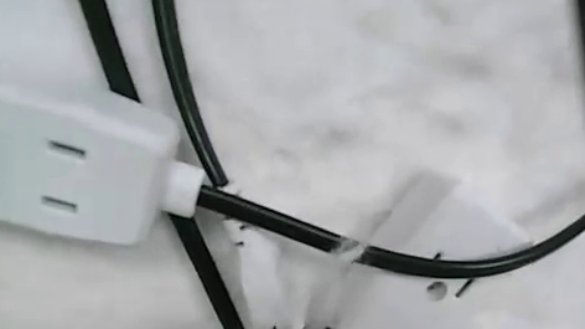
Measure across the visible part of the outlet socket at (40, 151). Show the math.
Real span ≈ 3.1 cm
Endpoints: (30, 227), (50, 89)
Span in pixels = √((50 − 30)² + (227 − 89)²) = 139 px
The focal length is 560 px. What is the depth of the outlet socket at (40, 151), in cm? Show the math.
Distance = focal length × real span ÷ span in pixels = 560 × 3.1 ÷ 139 = 12.5 cm
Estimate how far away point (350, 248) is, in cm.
15.7
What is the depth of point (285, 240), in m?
0.158
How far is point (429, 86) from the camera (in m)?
0.154
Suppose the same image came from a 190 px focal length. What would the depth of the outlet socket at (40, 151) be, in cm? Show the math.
Distance = focal length × real span ÷ span in pixels = 190 × 3.1 ÷ 139 = 4.2 cm
